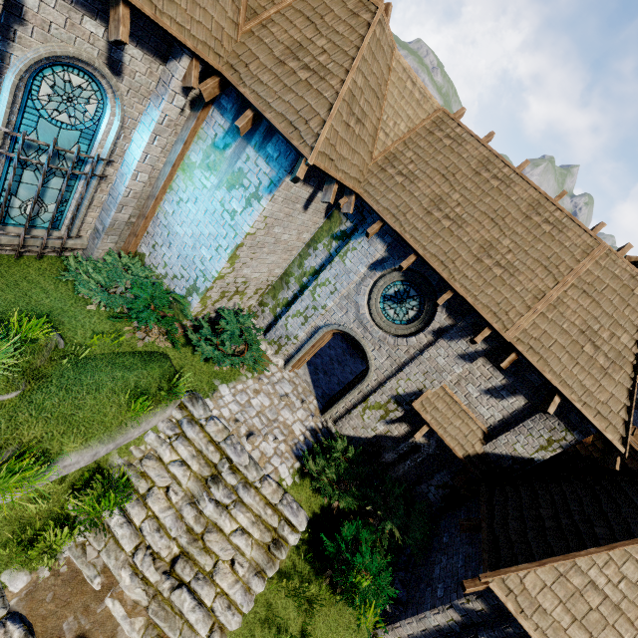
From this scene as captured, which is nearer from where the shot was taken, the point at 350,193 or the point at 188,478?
the point at 188,478

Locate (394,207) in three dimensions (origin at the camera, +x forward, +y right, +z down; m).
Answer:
(8.72, 2.06, -3.04)

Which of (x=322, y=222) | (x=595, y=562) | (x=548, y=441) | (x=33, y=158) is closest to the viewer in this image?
(x=595, y=562)

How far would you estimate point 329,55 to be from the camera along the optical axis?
6879 millimetres

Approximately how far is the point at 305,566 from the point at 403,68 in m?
13.2

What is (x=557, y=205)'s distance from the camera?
8.59m

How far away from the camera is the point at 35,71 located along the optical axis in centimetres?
539

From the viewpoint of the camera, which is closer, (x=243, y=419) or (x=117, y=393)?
(x=117, y=393)

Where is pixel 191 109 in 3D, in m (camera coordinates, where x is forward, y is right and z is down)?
(7.61, -3.03, -5.01)

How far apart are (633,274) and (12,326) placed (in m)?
13.8

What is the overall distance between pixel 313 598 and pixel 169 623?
10.2 ft

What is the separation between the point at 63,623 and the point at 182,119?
1050 cm

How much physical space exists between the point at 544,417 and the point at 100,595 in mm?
10415

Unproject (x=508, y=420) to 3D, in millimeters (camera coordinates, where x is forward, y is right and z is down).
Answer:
(8477, 5046, 2689)

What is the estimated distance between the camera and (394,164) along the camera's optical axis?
9055 millimetres

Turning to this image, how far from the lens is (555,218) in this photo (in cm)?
855

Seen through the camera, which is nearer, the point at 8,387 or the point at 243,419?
the point at 8,387

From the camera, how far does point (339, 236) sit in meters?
9.83

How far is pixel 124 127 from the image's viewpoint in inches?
273

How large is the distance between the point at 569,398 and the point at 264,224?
827 cm

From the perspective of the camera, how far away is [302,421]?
10109 millimetres

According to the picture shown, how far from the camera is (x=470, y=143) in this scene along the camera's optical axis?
362 inches

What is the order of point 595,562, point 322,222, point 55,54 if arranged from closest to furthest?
point 55,54 → point 595,562 → point 322,222
